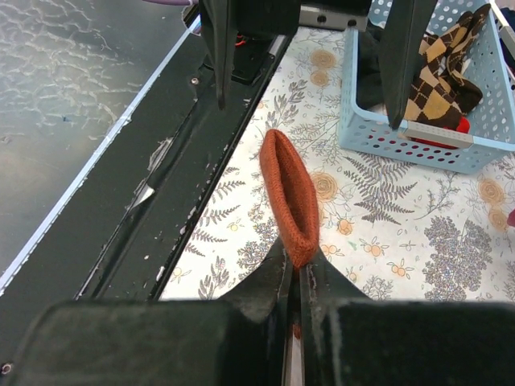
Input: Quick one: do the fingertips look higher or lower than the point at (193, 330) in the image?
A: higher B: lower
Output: A
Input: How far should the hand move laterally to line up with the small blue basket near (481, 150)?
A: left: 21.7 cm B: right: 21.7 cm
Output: B
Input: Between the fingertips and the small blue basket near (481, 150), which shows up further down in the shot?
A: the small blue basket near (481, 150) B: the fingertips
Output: B
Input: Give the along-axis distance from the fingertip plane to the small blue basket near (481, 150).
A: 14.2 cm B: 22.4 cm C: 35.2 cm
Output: B
